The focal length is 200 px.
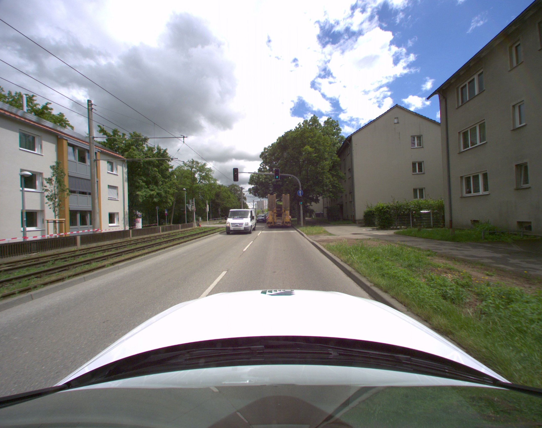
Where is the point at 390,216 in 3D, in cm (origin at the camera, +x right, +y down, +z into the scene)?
(902, 26, 1579)

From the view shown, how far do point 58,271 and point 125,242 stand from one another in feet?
25.2

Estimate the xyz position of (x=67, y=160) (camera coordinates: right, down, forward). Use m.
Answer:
(-16.19, -4.06, 15.86)

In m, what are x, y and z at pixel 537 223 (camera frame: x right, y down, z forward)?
(10.73, 0.43, 8.28)

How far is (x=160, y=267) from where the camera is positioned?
5.99 m

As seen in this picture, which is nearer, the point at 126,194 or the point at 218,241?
the point at 218,241

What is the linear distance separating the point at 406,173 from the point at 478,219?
11637 millimetres

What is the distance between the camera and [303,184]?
21271 millimetres

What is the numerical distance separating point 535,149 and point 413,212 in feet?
25.0

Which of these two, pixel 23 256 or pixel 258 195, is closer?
pixel 23 256

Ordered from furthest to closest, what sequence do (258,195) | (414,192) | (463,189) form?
1. (258,195)
2. (414,192)
3. (463,189)

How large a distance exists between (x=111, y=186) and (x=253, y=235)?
16.7m

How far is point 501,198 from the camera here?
968 centimetres

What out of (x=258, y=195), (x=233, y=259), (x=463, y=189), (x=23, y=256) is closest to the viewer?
(x=233, y=259)

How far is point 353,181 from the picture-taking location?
22467mm

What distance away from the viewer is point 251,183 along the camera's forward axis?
30.5 metres

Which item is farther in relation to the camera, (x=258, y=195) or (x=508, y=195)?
(x=258, y=195)

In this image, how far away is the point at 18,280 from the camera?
552cm

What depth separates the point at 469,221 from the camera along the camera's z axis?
11499 millimetres

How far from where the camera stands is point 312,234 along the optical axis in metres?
13.9

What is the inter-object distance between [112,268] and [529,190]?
15644 millimetres

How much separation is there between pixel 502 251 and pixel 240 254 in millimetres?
8549

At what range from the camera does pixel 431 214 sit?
15.5 m
